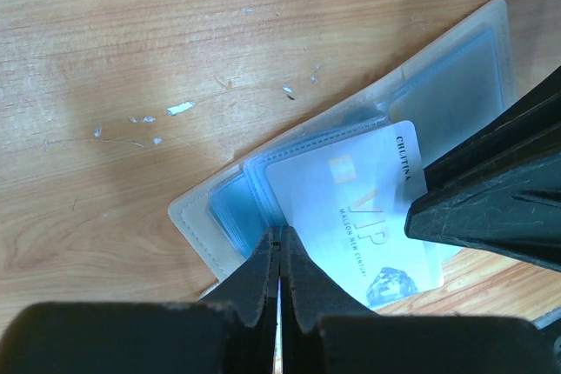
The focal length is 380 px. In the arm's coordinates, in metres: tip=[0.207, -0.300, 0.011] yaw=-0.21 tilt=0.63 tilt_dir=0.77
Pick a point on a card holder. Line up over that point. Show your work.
Card holder: pixel (484, 28)
Where the gripper would land: (273, 226)
Offset right in the picture ≈ 0.093 m
Offset up in the picture ≈ 0.078 m
Picture right, in the arm's axes = (cos(yaw), sin(yaw)) = (cos(-0.21), sin(-0.21)) = (0.978, -0.208)
Picture up, in the arm's axes = (-sin(yaw), cos(yaw)) = (0.208, 0.978)
Move = offset right · picture right + offset up · picture up = 0.093 · (0.978, -0.208) + 0.078 · (0.208, 0.978) = (0.107, 0.057) m
Goal = tip + move = (0.207, -0.300) + (0.107, 0.057) = (0.314, -0.243) m
Distance to move = √(0.107² + 0.057²) = 0.121 m
Lined up before moving (within 0.02 m)? 0.121 ≥ 0.02, so no
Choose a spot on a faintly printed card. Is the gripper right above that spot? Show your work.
Faintly printed card: pixel (348, 185)
Where the gripper would land: (273, 226)
Offset right in the picture ≈ 0.021 m
Offset up in the picture ≈ 0.023 m
Picture right, in the arm's axes = (cos(yaw), sin(yaw)) = (cos(-0.21), sin(-0.21)) = (0.978, -0.208)
Picture up, in the arm's axes = (-sin(yaw), cos(yaw)) = (0.208, 0.978)
Move = offset right · picture right + offset up · picture up = 0.021 · (0.978, -0.208) + 0.023 · (0.208, 0.978) = (0.025, 0.018) m
Goal = tip + move = (0.207, -0.300) + (0.025, 0.018) = (0.232, -0.282) m
Distance to move = √(0.025² + 0.018²) = 0.031 m
Lined up (within 0.02 m)? 0.031 ≥ 0.02, so no
